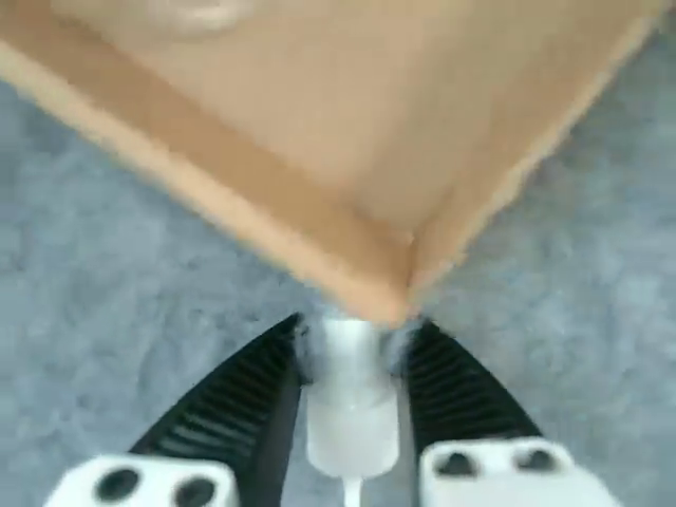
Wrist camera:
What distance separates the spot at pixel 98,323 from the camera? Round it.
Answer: approximately 14cm
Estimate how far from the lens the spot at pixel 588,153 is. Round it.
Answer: approximately 11cm
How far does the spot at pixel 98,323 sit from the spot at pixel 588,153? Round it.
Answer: approximately 13cm
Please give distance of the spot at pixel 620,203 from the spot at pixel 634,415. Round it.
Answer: approximately 5cm
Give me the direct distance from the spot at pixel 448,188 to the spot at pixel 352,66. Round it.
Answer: approximately 4cm
